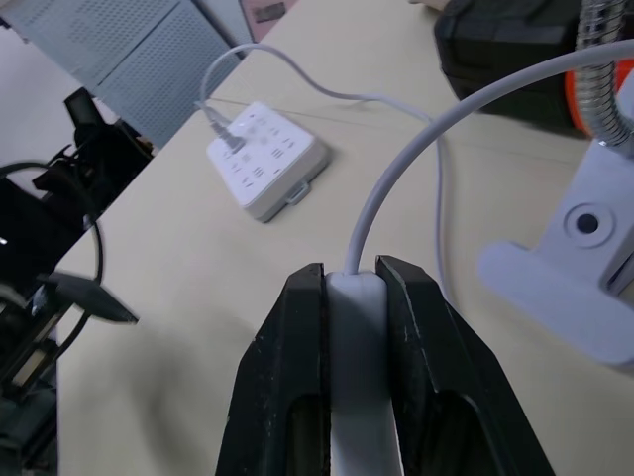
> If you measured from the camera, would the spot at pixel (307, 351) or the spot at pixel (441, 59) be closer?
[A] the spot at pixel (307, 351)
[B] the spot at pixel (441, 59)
A
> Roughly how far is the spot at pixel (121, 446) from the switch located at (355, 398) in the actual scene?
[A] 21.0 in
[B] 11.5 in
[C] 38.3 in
B
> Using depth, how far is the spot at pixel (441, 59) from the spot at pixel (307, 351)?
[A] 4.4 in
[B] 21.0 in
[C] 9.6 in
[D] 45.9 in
C
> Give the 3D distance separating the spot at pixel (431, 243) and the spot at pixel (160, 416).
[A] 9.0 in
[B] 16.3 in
A
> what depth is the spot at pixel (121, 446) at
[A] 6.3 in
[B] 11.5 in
B
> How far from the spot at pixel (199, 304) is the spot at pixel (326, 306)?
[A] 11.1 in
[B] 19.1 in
A
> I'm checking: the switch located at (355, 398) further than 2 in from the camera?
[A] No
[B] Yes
B
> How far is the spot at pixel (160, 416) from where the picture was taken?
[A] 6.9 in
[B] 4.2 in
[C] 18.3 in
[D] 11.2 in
D
